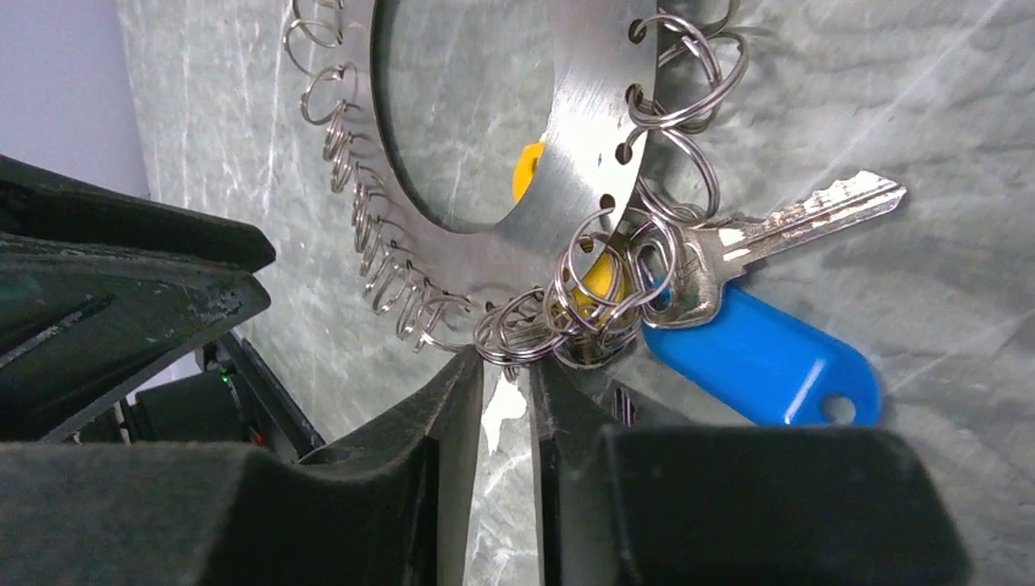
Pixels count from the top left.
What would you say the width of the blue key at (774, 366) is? about 0.022 meters
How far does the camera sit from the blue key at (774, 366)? about 0.099 meters
